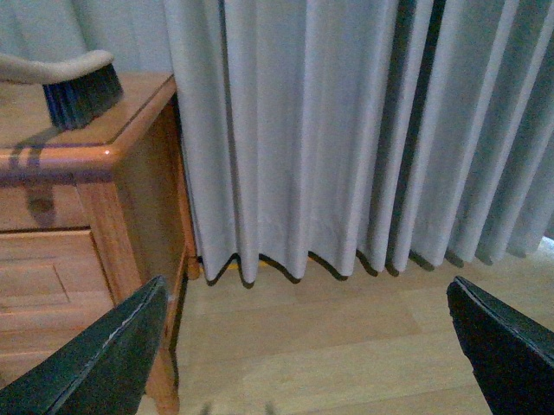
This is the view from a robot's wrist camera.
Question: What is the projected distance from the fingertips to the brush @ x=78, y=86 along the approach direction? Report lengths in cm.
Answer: 35.8 centimeters

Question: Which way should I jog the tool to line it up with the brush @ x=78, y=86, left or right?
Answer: left

